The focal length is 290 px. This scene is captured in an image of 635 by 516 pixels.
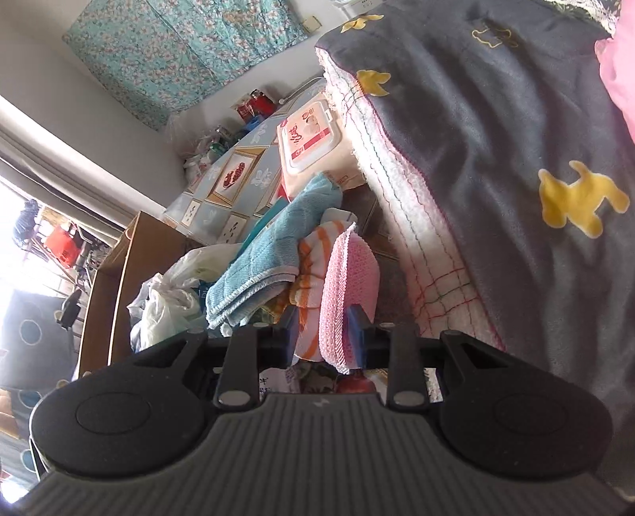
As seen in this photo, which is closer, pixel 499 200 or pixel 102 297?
pixel 499 200

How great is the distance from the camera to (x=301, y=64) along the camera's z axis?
61.00 inches

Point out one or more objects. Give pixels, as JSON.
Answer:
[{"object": "pink cloth", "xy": [349, 278]}]

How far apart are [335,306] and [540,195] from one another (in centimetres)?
16.7

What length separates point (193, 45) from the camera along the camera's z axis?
4.341ft

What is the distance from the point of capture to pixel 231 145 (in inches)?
69.81

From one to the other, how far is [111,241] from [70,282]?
3.199ft

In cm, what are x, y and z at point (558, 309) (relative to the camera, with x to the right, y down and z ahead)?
(14.2, 4.1, 13.3)

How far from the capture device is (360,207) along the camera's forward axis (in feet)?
1.018

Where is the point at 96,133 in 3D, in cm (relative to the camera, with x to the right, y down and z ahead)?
(-130.8, -62.4, 127.5)

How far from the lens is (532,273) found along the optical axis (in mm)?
151

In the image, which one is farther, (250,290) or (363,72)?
(363,72)

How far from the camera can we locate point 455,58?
268 mm

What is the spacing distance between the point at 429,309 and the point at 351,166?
0.179 meters

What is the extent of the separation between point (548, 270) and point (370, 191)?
201mm

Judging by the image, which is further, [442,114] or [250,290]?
[442,114]

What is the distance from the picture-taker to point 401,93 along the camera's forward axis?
26.7 cm

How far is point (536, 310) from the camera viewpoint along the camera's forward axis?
141 mm
